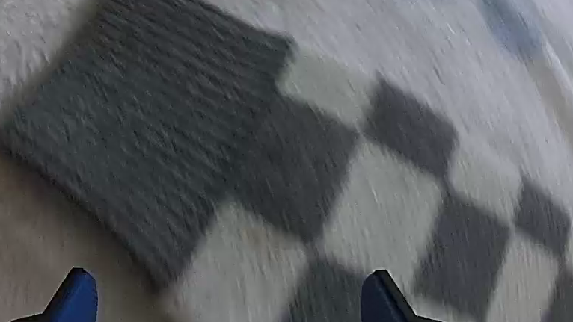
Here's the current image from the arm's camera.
Q1. Dragging the plain grey ribbed cuff to the left in the image: away from the centre or toward the centre?
A1. away from the centre

Q2. To bring the plain grey ribbed cuff to the middle of the view, should the viewport pan right or left?
A2. left

